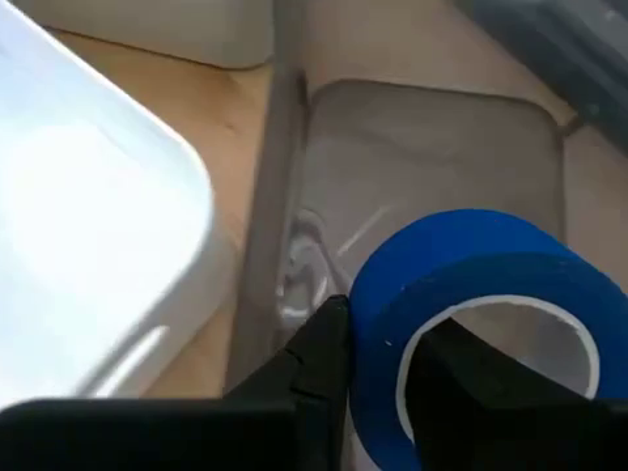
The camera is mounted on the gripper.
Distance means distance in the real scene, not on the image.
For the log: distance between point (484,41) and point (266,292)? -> It comes to 15.9 cm.
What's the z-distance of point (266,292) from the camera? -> It's 17.5 cm away.
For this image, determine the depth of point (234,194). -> 18.6 cm.
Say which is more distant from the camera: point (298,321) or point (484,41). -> I think point (484,41).
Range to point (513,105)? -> Maybe 19.4 cm.
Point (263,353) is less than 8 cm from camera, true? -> nope
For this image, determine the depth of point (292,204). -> It's roughly 18.5 cm from the lens.
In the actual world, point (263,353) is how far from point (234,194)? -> I'd say 6.9 cm.
